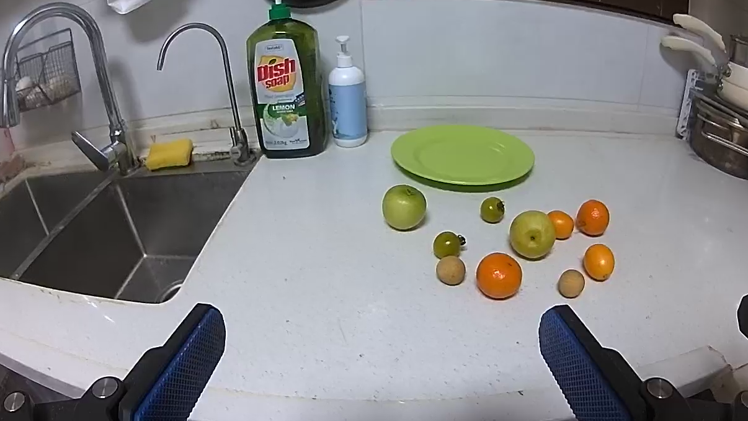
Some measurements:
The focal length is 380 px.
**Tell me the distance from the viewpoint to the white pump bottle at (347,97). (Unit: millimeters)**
About 598 mm from the camera.

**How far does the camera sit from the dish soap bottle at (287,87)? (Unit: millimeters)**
554 mm or so.

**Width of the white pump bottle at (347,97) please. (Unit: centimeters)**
Somewhere near 6.2 cm.

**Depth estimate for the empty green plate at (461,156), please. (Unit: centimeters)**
About 59.0 cm from the camera.

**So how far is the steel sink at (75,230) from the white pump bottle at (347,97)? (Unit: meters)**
~0.545 m

